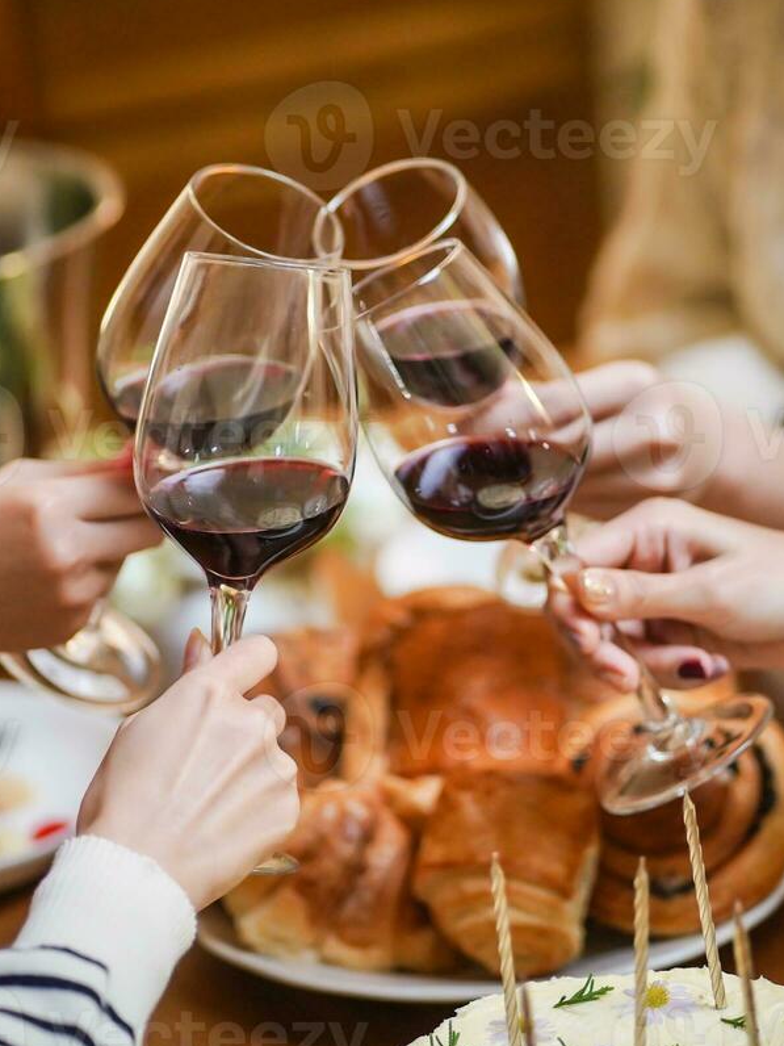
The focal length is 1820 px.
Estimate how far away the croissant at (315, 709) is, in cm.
110.1
